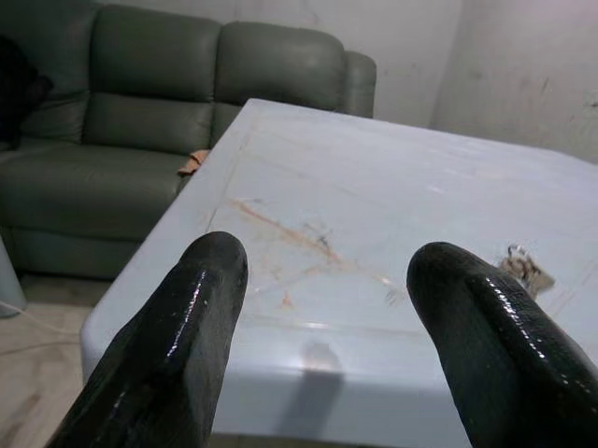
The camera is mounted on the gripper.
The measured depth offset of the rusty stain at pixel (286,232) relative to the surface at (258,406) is 11.6 cm.
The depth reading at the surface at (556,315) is 24.0 cm.
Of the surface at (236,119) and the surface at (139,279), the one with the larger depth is the surface at (236,119).
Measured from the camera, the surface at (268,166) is 42.9 cm away.
